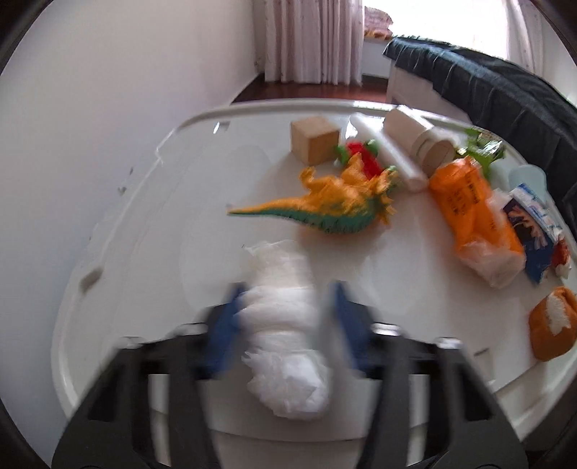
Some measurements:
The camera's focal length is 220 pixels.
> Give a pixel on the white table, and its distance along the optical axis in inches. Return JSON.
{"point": [151, 224], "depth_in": 6.7}
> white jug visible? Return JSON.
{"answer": false}
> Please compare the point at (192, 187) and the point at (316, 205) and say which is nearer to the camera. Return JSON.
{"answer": "point at (316, 205)"}
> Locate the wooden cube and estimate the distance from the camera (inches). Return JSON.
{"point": [315, 140], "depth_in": 7.4}
